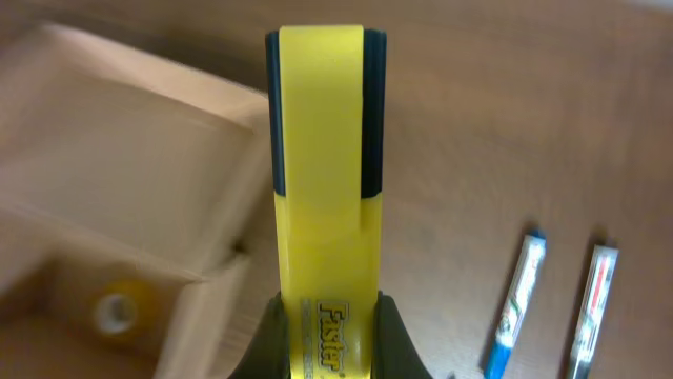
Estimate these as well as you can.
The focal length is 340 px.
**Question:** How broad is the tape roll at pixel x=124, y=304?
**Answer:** About 6.4 centimetres

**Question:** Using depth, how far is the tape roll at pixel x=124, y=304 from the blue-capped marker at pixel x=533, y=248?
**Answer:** About 38.4 centimetres

